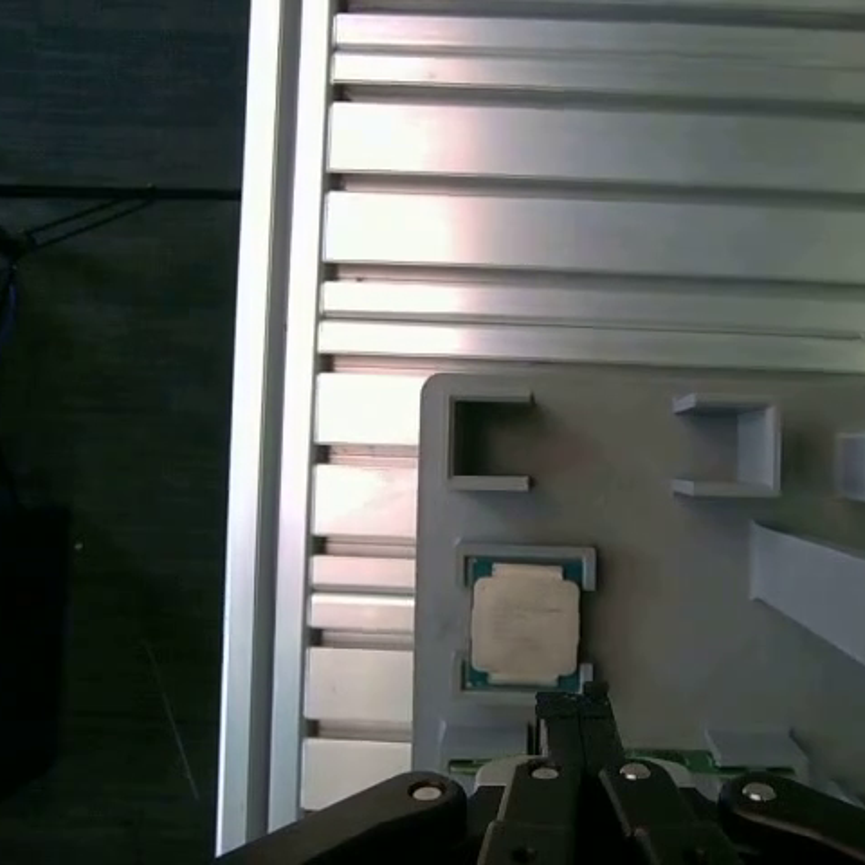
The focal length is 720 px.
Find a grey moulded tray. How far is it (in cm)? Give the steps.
Location: (748, 512)
Endpoints: (710, 754), (726, 375)
Span in the image = √((726 − 710)² + (754 − 375)²) = 379 px
Physical span ≈ 16.0 cm
Depth = focal length × physical span / span in the image = 720 × 16.0 / 379 = 30.4 cm
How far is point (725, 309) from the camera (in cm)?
31.3
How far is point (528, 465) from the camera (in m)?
0.305
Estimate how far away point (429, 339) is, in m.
0.314
